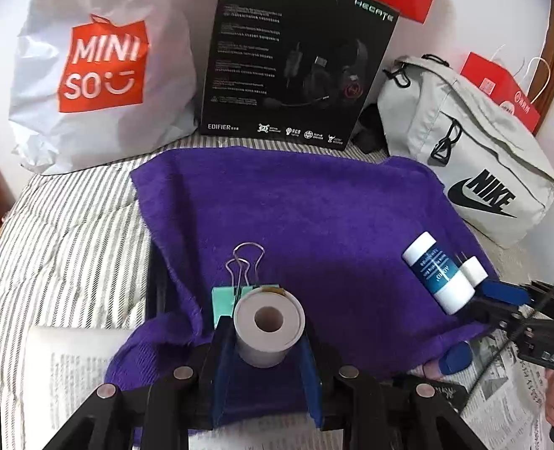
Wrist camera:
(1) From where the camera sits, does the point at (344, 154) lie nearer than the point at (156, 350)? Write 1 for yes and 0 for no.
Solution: 0
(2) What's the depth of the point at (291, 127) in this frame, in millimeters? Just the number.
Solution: 329
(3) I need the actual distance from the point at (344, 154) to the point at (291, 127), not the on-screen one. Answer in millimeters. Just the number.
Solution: 93
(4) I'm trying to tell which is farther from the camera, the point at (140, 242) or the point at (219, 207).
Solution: point at (219, 207)
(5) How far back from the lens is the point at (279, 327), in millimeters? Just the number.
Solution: 102
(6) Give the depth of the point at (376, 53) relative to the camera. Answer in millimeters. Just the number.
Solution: 257
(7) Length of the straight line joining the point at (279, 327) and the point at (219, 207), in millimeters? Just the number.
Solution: 142
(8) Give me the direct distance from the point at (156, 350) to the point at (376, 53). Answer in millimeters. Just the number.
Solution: 367
